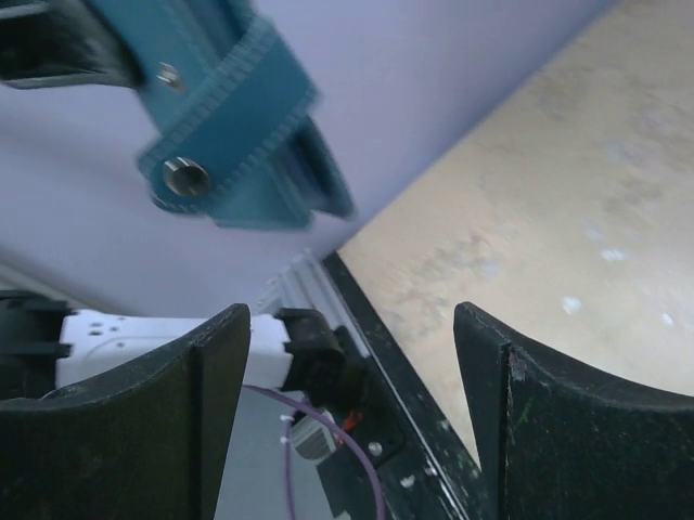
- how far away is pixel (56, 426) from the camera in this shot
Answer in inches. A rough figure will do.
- 2 inches
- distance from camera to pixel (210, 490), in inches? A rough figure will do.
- 4 inches
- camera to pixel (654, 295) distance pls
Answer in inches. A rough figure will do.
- 16 inches
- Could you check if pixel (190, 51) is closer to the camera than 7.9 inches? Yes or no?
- yes
